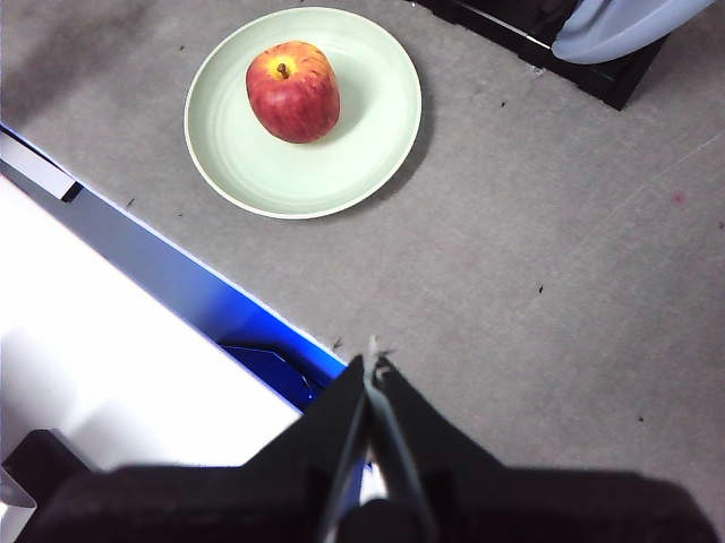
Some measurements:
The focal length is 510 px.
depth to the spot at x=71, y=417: 38.7 centimeters
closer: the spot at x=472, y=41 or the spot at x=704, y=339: the spot at x=704, y=339
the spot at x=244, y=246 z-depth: 42.0 centimeters
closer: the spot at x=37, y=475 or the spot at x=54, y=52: the spot at x=37, y=475
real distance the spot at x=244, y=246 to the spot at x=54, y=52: 28.0 centimeters
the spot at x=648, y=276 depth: 39.1 centimeters
